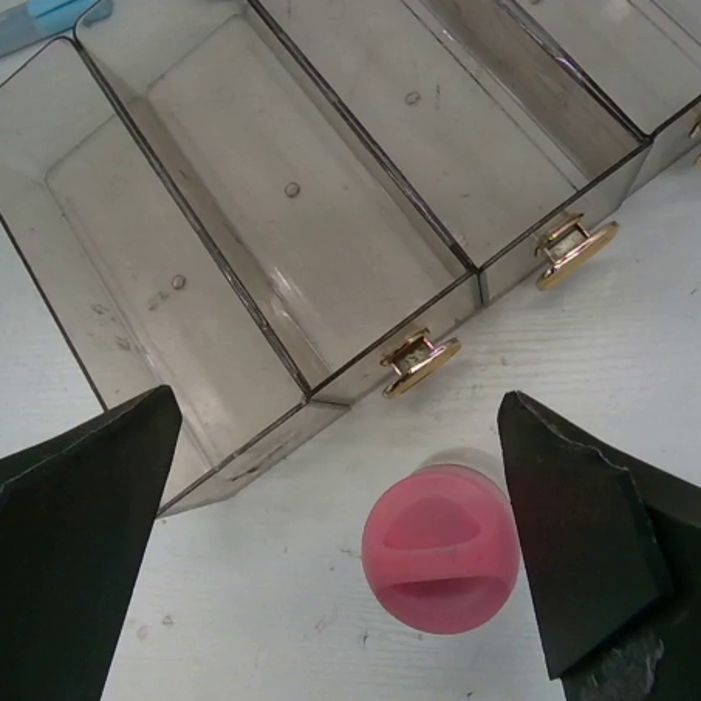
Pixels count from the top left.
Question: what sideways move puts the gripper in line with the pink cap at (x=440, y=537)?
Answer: Estimate: 2.6cm right.

